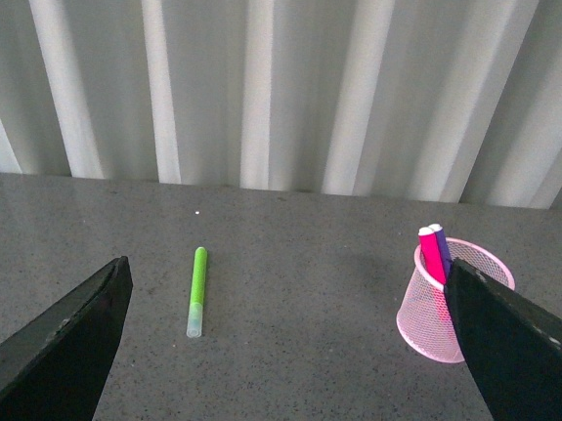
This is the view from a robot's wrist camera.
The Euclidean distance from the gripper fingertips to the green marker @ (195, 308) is 36 cm.
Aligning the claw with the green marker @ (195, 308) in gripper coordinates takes 7 cm left and 26 cm down.
